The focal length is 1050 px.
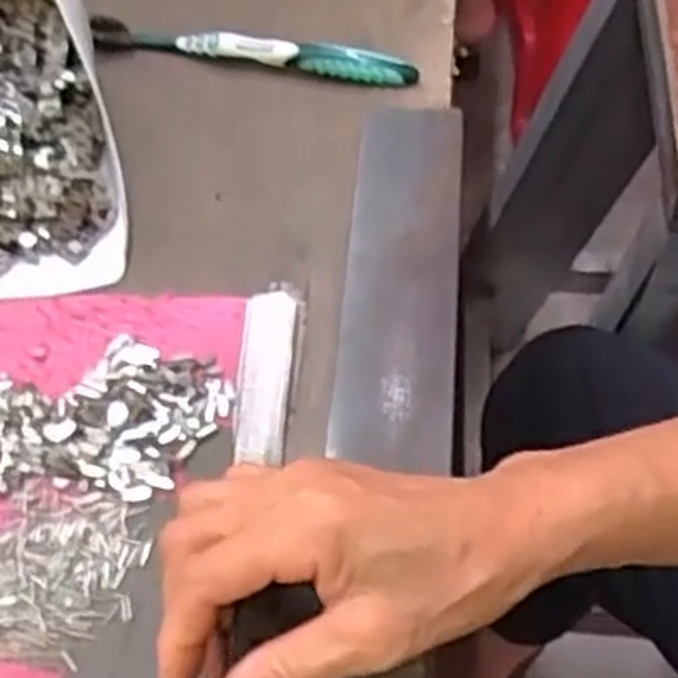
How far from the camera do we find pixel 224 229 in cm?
49.7

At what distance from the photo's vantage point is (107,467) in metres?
0.405

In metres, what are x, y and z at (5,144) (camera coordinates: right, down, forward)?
(-0.157, -0.091, 0.484)

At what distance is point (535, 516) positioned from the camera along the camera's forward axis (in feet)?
1.118

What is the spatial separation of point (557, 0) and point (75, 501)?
1275 millimetres

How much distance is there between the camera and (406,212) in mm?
480

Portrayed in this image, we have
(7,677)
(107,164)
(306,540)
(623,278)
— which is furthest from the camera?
(623,278)

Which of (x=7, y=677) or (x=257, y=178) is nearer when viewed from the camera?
(x=7, y=677)

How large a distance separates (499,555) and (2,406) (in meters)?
0.213

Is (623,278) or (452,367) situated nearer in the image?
(452,367)

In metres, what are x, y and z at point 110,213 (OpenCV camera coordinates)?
(-0.108, -0.059, 0.488)

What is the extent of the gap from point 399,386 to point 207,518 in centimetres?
11.4

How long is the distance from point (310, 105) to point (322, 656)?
302mm

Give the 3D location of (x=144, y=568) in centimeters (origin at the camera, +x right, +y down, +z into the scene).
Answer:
(-7.3, 8.6, 38.7)

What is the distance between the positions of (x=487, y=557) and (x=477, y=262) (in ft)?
2.618

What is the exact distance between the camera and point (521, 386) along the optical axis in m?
0.666

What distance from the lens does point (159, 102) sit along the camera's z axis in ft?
1.775

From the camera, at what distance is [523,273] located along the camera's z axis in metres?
1.137

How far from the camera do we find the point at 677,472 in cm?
35.5

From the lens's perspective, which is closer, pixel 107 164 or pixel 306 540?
pixel 306 540

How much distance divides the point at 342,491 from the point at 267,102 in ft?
0.883

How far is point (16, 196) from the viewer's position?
0.479m

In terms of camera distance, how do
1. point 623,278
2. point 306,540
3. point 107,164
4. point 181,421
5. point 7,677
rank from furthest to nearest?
1. point 623,278
2. point 107,164
3. point 181,421
4. point 7,677
5. point 306,540
